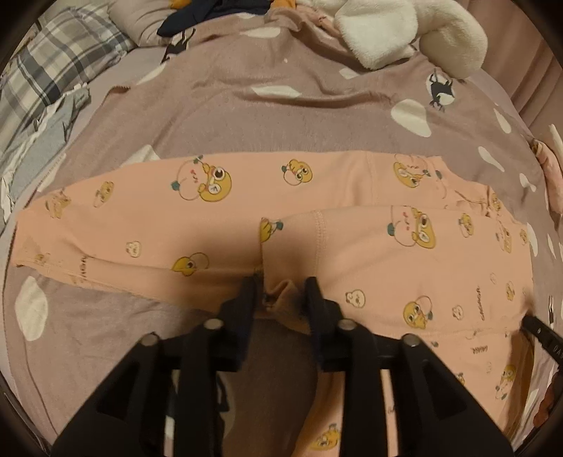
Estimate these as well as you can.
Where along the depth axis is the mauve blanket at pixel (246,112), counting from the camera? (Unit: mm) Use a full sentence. The distance between the lens and the mauve blanket at pixel (246,112) is 196 mm.
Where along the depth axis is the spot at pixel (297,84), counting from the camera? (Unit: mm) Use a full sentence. The distance between the lens and the spot at pixel (297,84) is 231 mm.
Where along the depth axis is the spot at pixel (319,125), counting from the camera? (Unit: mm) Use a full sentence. The distance between the lens and the spot at pixel (319,125) is 202 mm.
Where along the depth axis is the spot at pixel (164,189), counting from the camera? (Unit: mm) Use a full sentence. The distance between the lens and the spot at pixel (164,189) is 152 mm.
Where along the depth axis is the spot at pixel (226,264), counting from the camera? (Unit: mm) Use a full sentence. The distance between the lens and the spot at pixel (226,264) is 133 mm.
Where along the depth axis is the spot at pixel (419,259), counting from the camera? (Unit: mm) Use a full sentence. The distance between the lens and the spot at pixel (419,259) is 146 mm.
